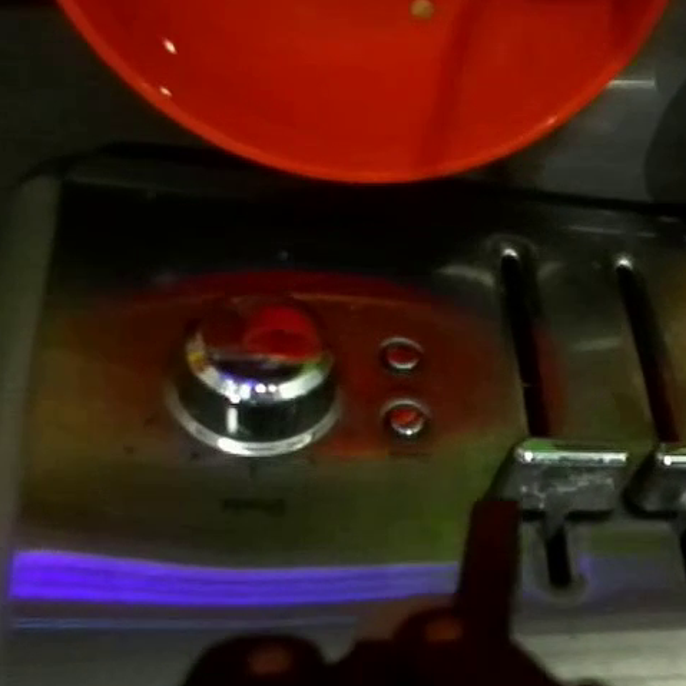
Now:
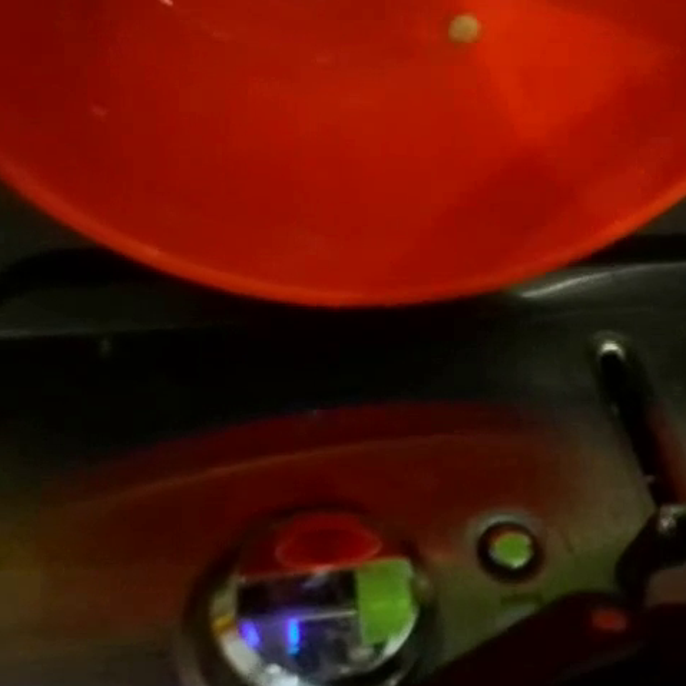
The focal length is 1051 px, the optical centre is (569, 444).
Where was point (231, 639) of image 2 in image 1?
[198, 366]
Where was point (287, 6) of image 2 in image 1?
out of view
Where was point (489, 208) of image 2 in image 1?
[420, 128]
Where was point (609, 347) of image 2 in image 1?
[509, 252]
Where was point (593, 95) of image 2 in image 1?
[502, 60]
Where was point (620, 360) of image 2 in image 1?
[516, 262]
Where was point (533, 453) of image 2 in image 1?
[435, 307]
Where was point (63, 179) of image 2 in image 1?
[133, 59]
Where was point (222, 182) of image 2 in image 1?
[238, 85]
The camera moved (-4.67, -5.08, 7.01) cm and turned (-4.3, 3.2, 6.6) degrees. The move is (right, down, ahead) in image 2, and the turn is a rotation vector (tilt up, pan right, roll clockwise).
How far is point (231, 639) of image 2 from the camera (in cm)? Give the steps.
Match in image 1: (198, 366)
Lens distortion: small
With the camera's turn undone = (198, 366) rotated by (4.3, -3.2, -6.6) degrees = (116, 332)
Parallax in y = 332 − 639 = -307 px
Pixels from centre = 332 − 444 = -112 px
Depth = (focal length × move down − pixels from centre × move ahead) ÷ parallax = (1051 × (-5.08) − (-112) × 7.01) ÷ (-307) = (-5339.08 − (-785.12)) ÷ (-307) = -4553.96 ÷ (-307) = 14.8 cm
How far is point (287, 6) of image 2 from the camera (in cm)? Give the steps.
Match in image 1: out of view, so can't triangulate
Depth by eye ≈ 17.3 cm
